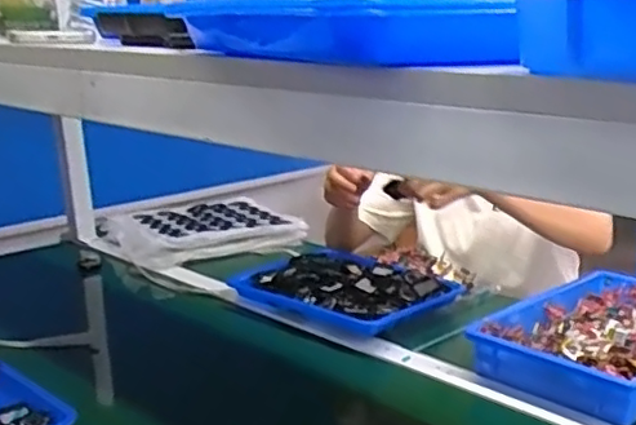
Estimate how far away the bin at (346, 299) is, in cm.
123.3
